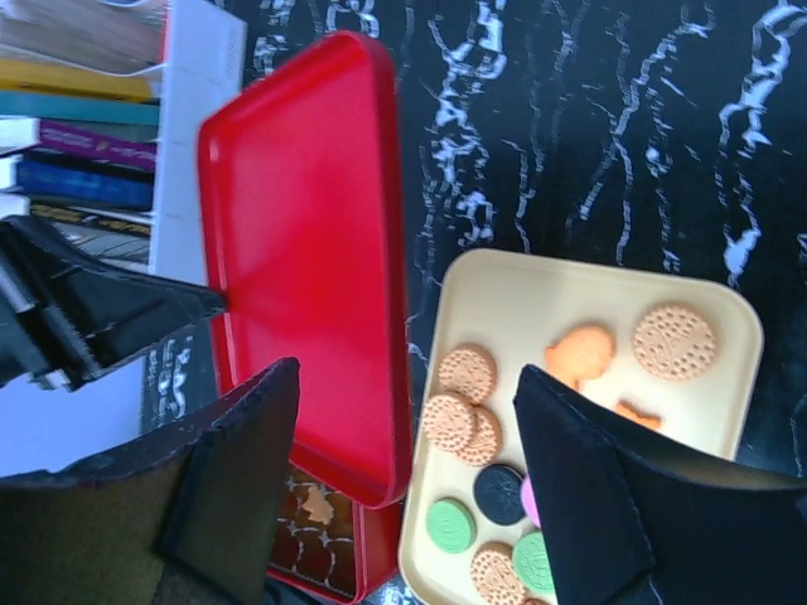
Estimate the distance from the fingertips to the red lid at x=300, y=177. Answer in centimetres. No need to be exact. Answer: 13
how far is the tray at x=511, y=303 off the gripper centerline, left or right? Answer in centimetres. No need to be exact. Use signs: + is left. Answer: -8
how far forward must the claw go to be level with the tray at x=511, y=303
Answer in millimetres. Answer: 170
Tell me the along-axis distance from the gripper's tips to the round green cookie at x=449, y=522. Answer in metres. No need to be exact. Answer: 0.05
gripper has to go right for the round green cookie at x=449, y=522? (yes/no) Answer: Yes
